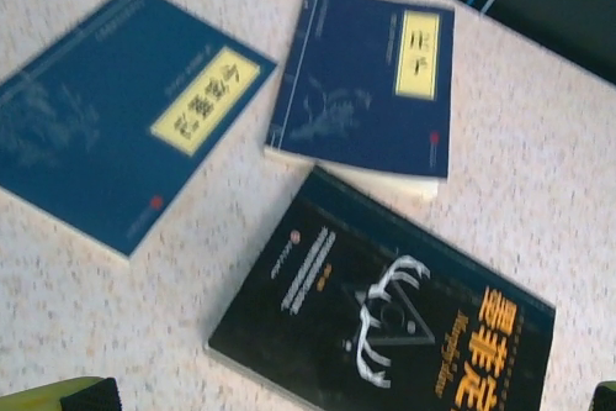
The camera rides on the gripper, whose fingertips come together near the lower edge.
> The pale yellow title label near (197,111) on the left side of the tool? Answer yes or no.
yes
> how much further does the gripper need to advance to be level with the pale yellow title label near (197,111)
In cm, please.
approx. 25.5 cm
> how far is the hand from the black book near (372,321) at the finger tips
In cm, please.
approx. 21.1 cm
